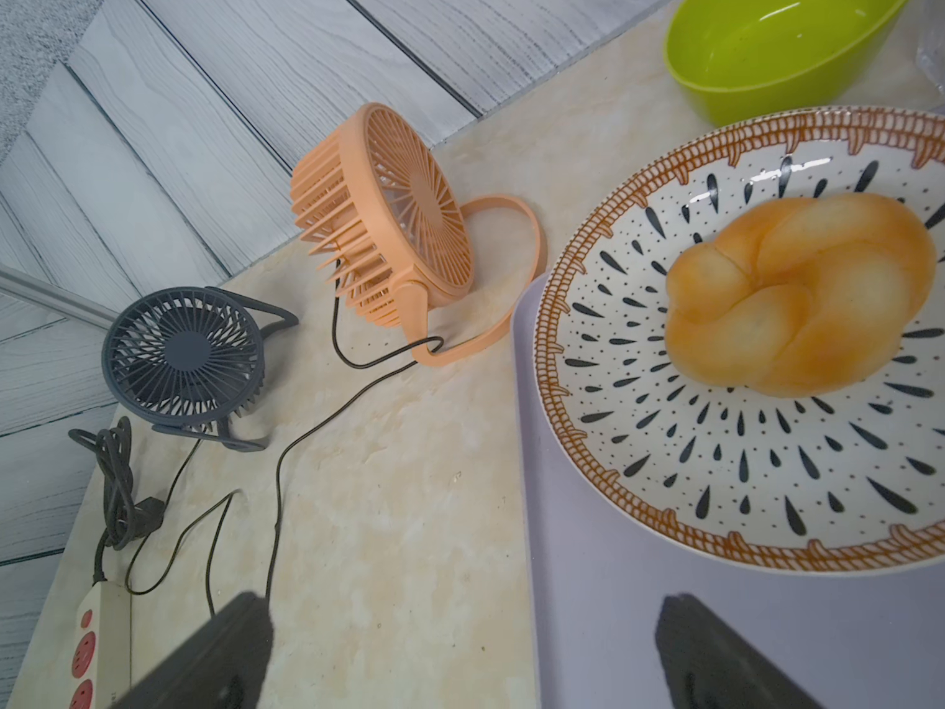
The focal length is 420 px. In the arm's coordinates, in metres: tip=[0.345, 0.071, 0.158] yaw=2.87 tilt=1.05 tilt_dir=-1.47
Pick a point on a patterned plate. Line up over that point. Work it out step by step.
Patterned plate: at (584, 448)
Spot straight below the gripper: (628, 598)
Gap right in the image ~ -0.003 m
Gap up in the image ~ 0.062 m
Image right, in the arm's axes = (cos(yaw), sin(yaw)) = (cos(2.87), sin(2.87)) = (-0.963, 0.268)
Image up, in the arm's axes = (-sin(yaw), cos(yaw)) = (-0.268, -0.963)
Move = gap right * image right + gap up * image up = -0.003 * (-0.963, 0.268) + 0.062 * (-0.268, -0.963) = (-0.014, -0.061) m
Goal = tip + move = (0.345, 0.071) + (-0.014, -0.061) = (0.331, 0.010) m
Length of the move = sqrt((-0.014)**2 + (-0.061)**2) = 0.063 m
Lined up already (within 0.02 m)? 0.063 >= 0.02, so no
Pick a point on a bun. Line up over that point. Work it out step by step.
Bun: at (797, 292)
Spot straight below the gripper: (628, 598)
Gap right in the image ~ 0.095 m
Gap up in the image ~ 0.103 m
Image right, in the arm's axes = (cos(yaw), sin(yaw)) = (cos(2.87), sin(2.87)) = (-0.963, 0.268)
Image up, in the arm's axes = (-sin(yaw), cos(yaw)) = (-0.268, -0.963)
Move = gap right * image right + gap up * image up = 0.095 * (-0.963, 0.268) + 0.103 * (-0.268, -0.963) = (-0.119, -0.074) m
Goal = tip + move = (0.345, 0.071) + (-0.119, -0.074) = (0.226, -0.003) m
Length of the move = sqrt((-0.119)**2 + (-0.074)**2) = 0.140 m
Lined up already (within 0.02 m)? 0.140 >= 0.02, so no
